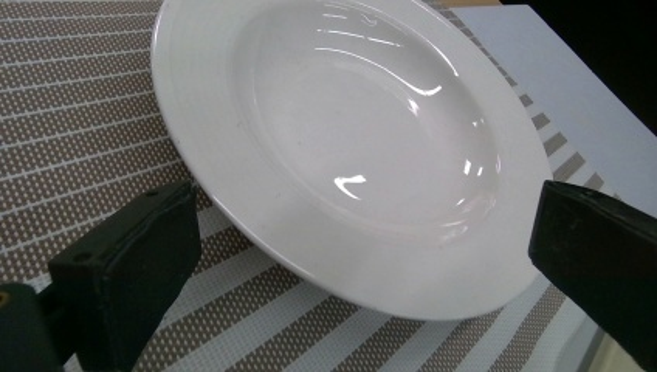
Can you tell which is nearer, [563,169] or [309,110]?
[309,110]

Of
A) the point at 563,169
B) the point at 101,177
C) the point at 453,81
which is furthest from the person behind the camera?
the point at 563,169

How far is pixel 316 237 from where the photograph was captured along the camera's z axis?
0.378 ft

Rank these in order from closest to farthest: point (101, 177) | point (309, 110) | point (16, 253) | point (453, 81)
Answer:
point (16, 253), point (101, 177), point (309, 110), point (453, 81)

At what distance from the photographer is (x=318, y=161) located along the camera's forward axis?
16.4cm

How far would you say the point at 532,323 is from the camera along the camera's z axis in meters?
0.178

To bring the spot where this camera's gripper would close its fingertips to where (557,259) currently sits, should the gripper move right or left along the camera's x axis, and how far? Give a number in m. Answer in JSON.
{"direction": "right", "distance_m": 0.047}

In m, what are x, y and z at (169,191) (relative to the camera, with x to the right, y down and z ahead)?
(-0.038, 0.001, 0.080)

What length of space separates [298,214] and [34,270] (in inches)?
3.33

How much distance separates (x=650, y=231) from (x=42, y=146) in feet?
0.589

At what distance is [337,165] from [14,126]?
0.129 metres

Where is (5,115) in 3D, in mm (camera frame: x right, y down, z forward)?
(-120, -26, 124)

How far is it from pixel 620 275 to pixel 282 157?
4.72 inches

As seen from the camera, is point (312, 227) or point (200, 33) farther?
point (200, 33)

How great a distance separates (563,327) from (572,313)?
1.5cm

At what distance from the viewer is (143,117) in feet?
0.479

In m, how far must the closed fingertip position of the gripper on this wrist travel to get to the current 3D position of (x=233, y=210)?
0.040

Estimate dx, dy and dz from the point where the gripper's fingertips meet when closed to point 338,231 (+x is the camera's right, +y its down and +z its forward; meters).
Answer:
(-0.006, 0.015, 0.013)

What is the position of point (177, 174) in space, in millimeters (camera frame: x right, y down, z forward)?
(-63, -5, 140)

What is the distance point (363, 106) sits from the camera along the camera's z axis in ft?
0.652

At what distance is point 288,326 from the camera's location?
0.128 metres

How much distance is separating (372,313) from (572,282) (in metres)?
0.082

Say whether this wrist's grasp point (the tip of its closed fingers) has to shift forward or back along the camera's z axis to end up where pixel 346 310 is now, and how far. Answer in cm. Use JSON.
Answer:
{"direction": "forward", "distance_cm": 2.8}

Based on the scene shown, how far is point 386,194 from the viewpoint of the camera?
174mm

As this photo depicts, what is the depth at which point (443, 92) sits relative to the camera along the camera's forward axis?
21.8 centimetres

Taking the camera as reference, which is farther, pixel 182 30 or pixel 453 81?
pixel 453 81

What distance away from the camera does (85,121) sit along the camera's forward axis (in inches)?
5.32
